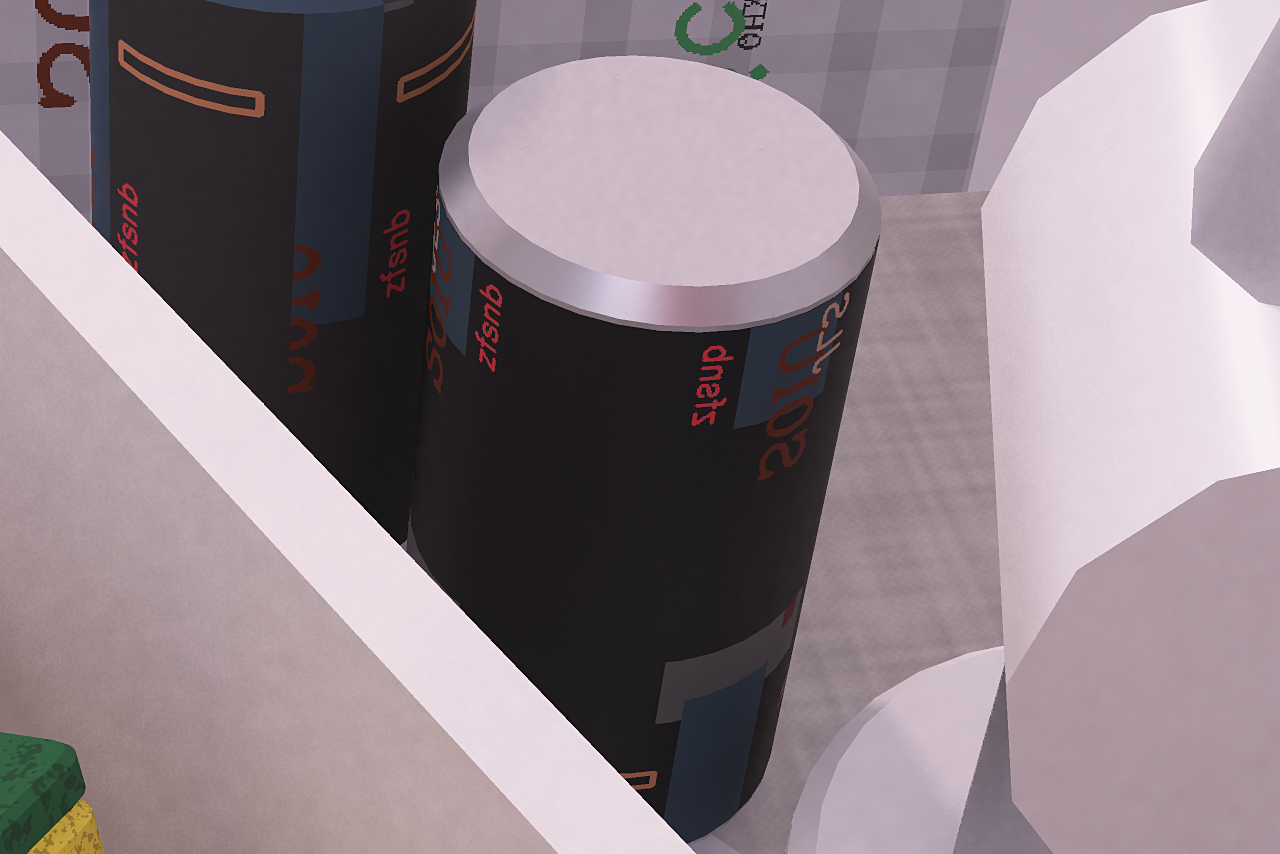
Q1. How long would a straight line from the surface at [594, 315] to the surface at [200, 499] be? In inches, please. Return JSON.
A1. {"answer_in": 4.6}

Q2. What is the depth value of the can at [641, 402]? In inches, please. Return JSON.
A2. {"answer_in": 15.8}

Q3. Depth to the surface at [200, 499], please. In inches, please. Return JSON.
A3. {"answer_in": 11.2}

